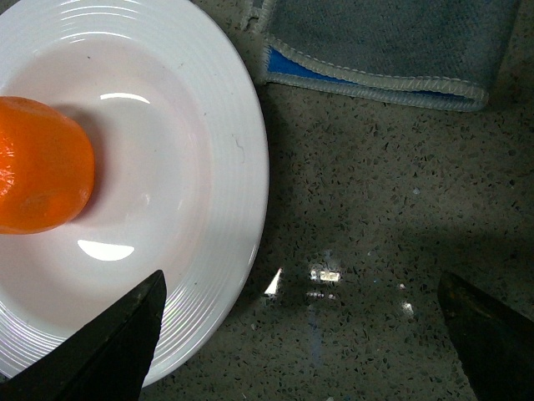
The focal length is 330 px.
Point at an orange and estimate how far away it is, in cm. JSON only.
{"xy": [42, 166], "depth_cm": 16.0}
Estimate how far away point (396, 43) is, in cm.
15.4
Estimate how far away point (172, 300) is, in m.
0.16
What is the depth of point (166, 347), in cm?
15.3
